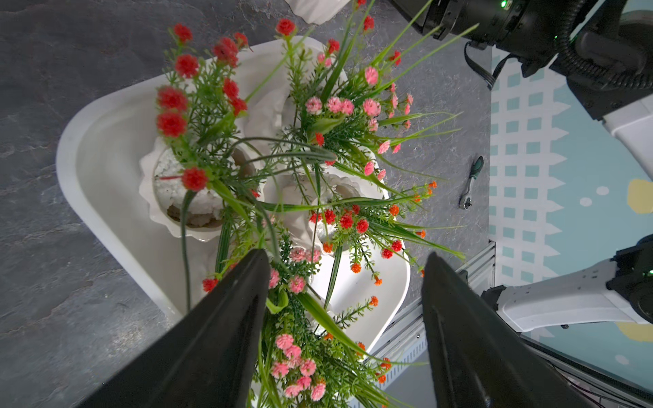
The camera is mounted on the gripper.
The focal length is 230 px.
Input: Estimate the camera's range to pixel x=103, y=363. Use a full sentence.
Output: The estimated depth of pixel x=103, y=363 from the camera is 19.3 cm.
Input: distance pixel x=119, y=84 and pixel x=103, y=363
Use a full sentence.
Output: Measured point to point, pixel x=119, y=84 and pixel x=103, y=363 are 22.7 cm apart.
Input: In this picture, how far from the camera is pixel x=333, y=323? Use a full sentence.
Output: From the viewpoint of this photo, pixel x=333, y=323 is 17.4 cm away.
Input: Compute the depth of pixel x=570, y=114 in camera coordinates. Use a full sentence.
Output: The estimated depth of pixel x=570, y=114 from the camera is 54.0 cm.
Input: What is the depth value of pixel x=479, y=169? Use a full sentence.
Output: Relative to the camera, pixel x=479, y=169 sits at a depth of 61.8 cm.
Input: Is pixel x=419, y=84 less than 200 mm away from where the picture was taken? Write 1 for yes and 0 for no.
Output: 0
